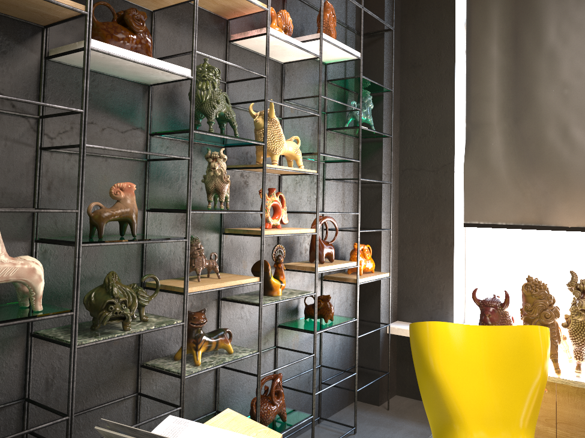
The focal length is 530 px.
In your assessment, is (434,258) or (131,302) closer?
(131,302)

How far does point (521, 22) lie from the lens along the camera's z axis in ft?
11.8

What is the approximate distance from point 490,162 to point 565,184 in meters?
0.50

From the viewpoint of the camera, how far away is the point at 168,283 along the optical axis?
92.1 inches

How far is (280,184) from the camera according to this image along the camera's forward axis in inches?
124

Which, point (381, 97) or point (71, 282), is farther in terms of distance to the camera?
point (381, 97)

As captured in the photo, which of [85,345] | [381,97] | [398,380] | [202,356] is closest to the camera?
[85,345]

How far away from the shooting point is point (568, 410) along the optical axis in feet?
9.65

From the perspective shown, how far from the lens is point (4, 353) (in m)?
1.87

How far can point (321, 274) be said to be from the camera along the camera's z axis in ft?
11.7

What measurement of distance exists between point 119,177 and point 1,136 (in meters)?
0.50

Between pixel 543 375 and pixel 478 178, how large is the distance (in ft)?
5.45

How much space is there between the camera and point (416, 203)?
4.05 metres

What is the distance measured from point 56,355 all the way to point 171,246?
0.67 metres

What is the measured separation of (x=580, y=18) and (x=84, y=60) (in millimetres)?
3152

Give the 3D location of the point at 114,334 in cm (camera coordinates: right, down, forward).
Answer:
(-64, 41, 194)

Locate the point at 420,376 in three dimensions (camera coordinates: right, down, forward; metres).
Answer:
(0.61, 0.74, 2.58)

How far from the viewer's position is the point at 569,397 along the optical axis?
2.94 meters

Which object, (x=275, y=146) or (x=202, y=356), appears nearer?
(x=202, y=356)

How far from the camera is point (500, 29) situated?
3.69 meters

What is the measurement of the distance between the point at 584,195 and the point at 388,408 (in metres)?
1.96

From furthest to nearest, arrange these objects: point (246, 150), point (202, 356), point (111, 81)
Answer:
point (246, 150) → point (202, 356) → point (111, 81)

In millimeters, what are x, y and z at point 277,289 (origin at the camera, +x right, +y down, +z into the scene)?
(-79, 367, 2832)
